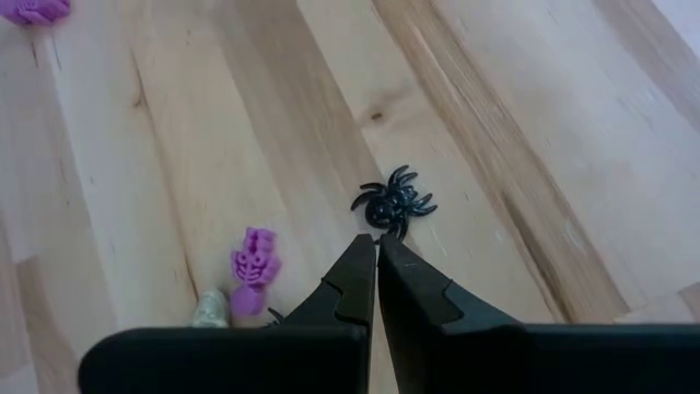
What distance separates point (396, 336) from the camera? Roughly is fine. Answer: approx. 8 cm
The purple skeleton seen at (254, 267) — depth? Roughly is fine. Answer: approx. 14 cm
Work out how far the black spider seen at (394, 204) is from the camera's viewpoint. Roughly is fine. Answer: approx. 14 cm
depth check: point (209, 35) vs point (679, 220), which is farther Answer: point (209, 35)
